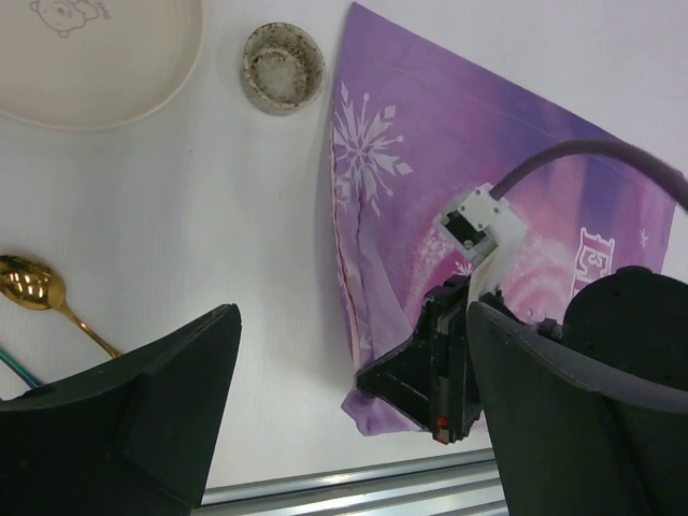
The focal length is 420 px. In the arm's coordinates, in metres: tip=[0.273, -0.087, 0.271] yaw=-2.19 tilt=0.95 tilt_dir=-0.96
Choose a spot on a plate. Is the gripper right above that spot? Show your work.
Plate: pixel (87, 63)
Spot straight below the gripper: (236, 281)
Gap right in the picture: about -0.118 m
Gap up in the picture: about 0.175 m
Picture right, in the arm's axes = (cos(yaw), sin(yaw)) = (cos(-2.19), sin(-2.19)) = (-0.580, -0.814)
Picture up, in the arm's axes = (-sin(yaw), cos(yaw)) = (0.814, -0.580)
Move = gap right * picture right + gap up * picture up = -0.118 * (-0.580, -0.814) + 0.175 * (0.814, -0.580) = (0.211, -0.005) m
New position = tip + move = (0.273, -0.087) + (0.211, -0.005) = (0.484, -0.092) m
Length of the move = sqrt(0.211^2 + (-0.005)^2) = 0.211 m
Lined up (within 0.02 m)? 0.211 >= 0.02, so no
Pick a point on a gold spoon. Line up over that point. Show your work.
Gold spoon: pixel (29, 282)
Spot straight below the gripper: (236, 281)
Gap right in the picture: about -0.154 m
Gap up in the picture: about 0.002 m
Picture right, in the arm's axes = (cos(yaw), sin(yaw)) = (cos(-2.19), sin(-2.19)) = (-0.580, -0.814)
Picture up, in the arm's axes = (-sin(yaw), cos(yaw)) = (0.814, -0.580)
Move = gap right * picture right + gap up * picture up = -0.154 * (-0.580, -0.814) + 0.002 * (0.814, -0.580) = (0.091, 0.124) m
New position = tip + move = (0.273, -0.087) + (0.091, 0.124) = (0.364, 0.037) m
Length of the move = sqrt(0.091^2 + 0.124^2) = 0.154 m
Lined up before the move (within 0.02 m)? 0.154 >= 0.02, so no
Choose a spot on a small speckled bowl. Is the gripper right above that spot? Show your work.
Small speckled bowl: pixel (283, 69)
Spot straight below the gripper: (236, 281)
Gap right in the picture: about 0.040 m
Gap up in the picture: about 0.198 m
Picture right, in the arm's axes = (cos(yaw), sin(yaw)) = (cos(-2.19), sin(-2.19)) = (-0.580, -0.814)
Picture up, in the arm's axes = (-sin(yaw), cos(yaw)) = (0.814, -0.580)
Move = gap right * picture right + gap up * picture up = 0.040 * (-0.580, -0.814) + 0.198 * (0.814, -0.580) = (0.138, -0.147) m
New position = tip + move = (0.273, -0.087) + (0.138, -0.147) = (0.411, -0.234) m
Length of the move = sqrt(0.138^2 + (-0.147)^2) = 0.202 m
Lined up (within 0.02 m)? 0.202 >= 0.02, so no
